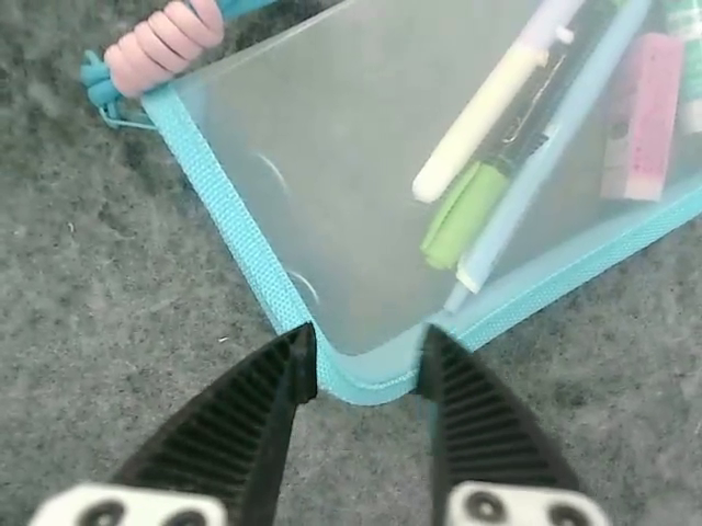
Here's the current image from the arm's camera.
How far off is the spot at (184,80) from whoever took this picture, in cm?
17.0 centimetres
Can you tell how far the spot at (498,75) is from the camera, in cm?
18.2 centimetres
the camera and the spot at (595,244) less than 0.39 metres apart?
yep
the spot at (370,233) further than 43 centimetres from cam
nope
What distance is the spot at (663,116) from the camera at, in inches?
7.7 inches
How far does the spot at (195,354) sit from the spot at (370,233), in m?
0.076 metres
